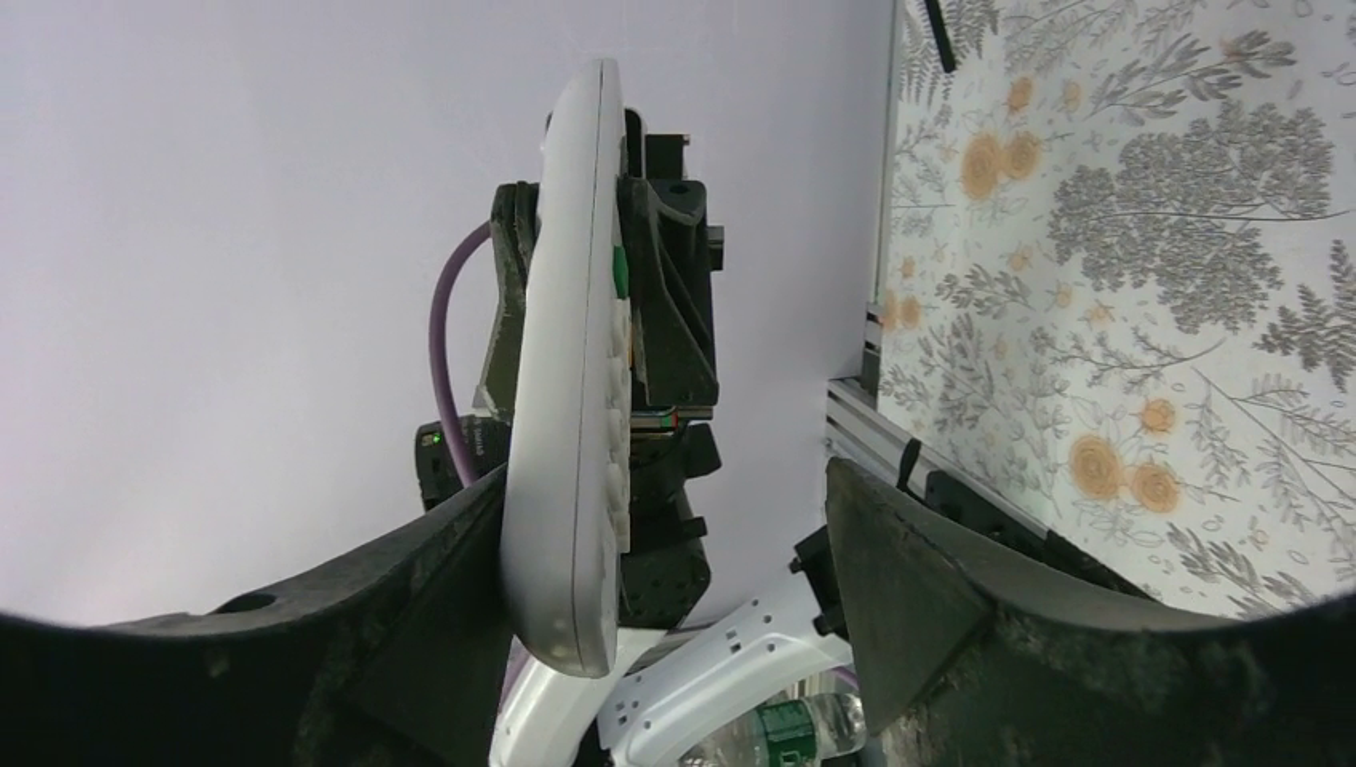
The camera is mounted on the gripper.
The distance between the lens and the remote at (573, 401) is 11.9 centimeters.
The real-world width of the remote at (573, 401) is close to 2.1 centimeters.
